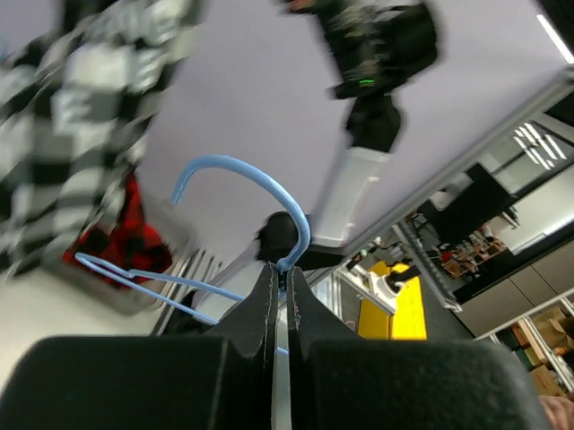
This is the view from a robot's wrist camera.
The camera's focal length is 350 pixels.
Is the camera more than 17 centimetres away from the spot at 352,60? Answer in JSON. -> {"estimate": true}
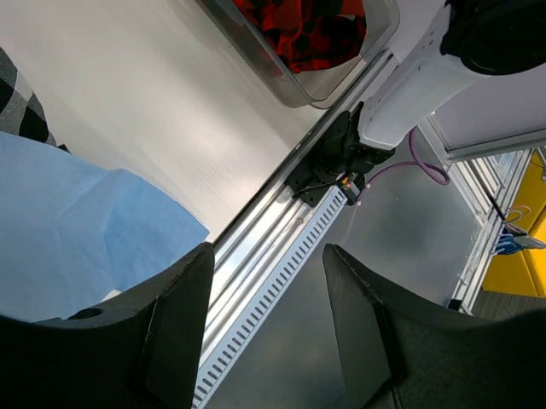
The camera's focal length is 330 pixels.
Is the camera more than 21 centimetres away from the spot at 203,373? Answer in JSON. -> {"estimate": true}
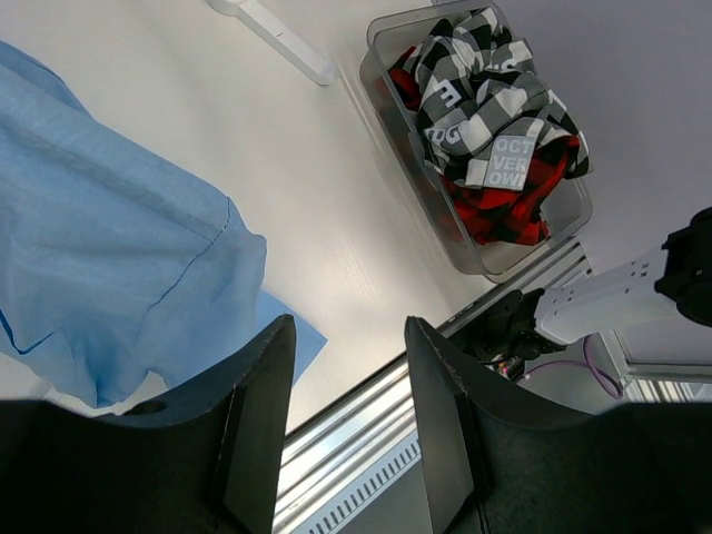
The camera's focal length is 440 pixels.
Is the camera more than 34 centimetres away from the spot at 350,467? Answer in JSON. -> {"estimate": true}
